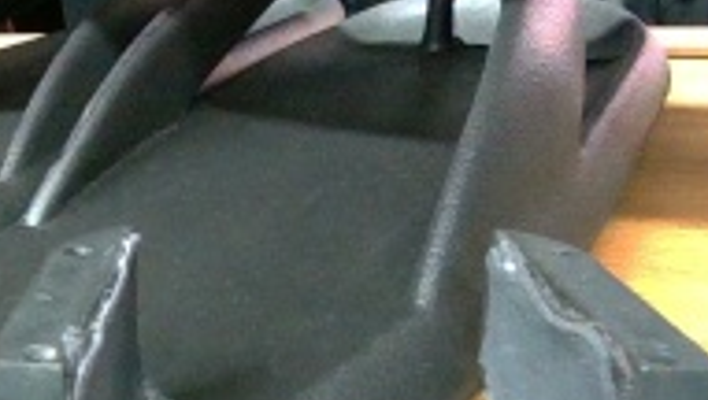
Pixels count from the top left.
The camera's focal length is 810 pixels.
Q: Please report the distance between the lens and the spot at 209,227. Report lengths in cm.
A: 16.8
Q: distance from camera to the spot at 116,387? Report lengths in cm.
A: 8.0
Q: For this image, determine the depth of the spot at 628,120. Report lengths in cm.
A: 19.9
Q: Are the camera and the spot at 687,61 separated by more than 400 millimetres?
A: no
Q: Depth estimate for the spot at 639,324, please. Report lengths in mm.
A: 81
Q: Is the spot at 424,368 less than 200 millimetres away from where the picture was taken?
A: yes
